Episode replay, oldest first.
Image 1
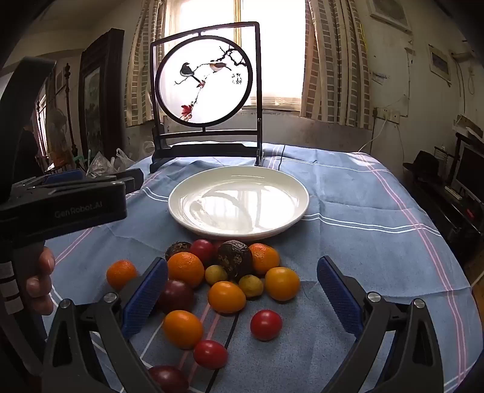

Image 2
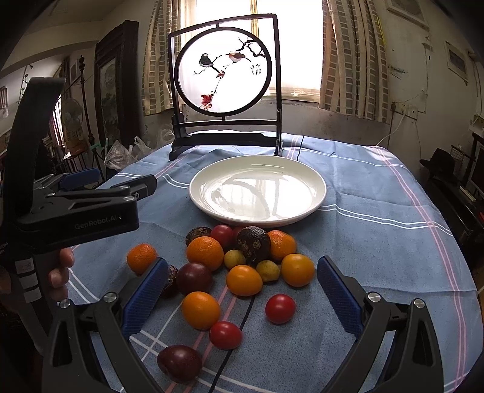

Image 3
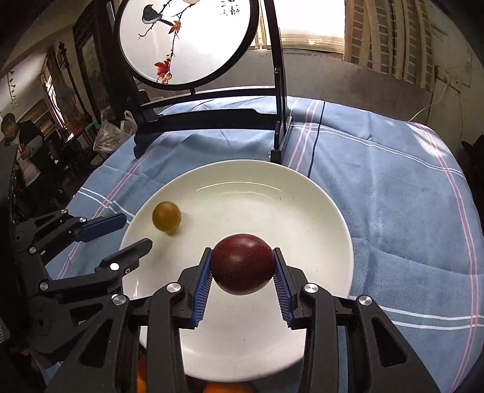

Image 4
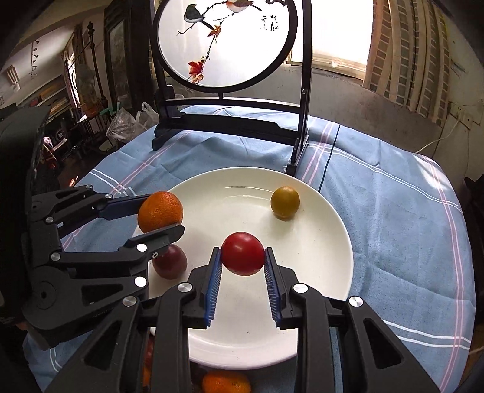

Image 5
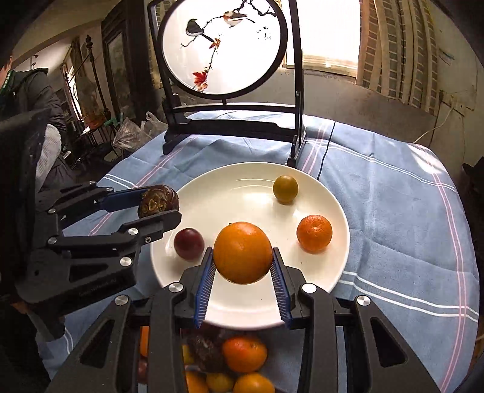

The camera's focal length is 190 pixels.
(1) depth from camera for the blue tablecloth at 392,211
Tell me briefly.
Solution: Maybe 24 centimetres.
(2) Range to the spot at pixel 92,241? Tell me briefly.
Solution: The camera is 9 centimetres from the spot at pixel 92,241.
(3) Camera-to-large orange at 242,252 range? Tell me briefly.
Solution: The depth is 10 centimetres.
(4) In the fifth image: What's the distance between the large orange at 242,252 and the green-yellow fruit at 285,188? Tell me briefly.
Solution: Looks like 18 centimetres.
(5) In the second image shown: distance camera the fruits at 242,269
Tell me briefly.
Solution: It's roughly 19 centimetres from the lens.
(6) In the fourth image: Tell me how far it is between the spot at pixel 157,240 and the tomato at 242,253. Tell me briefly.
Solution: They're about 6 centimetres apart.
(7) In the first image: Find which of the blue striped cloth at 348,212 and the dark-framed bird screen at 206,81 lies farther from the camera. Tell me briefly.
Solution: The more distant is the dark-framed bird screen.
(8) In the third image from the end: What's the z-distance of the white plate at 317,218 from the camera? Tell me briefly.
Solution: Close to 19 centimetres.
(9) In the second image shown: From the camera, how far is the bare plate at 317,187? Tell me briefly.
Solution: About 33 centimetres.
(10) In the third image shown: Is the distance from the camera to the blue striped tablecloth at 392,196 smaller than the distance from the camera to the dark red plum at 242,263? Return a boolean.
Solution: false
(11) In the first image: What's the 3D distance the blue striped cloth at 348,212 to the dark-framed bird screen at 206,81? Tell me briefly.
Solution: Looks like 50 centimetres.
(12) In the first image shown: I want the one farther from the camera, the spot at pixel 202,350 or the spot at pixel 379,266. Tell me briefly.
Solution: The more distant is the spot at pixel 379,266.
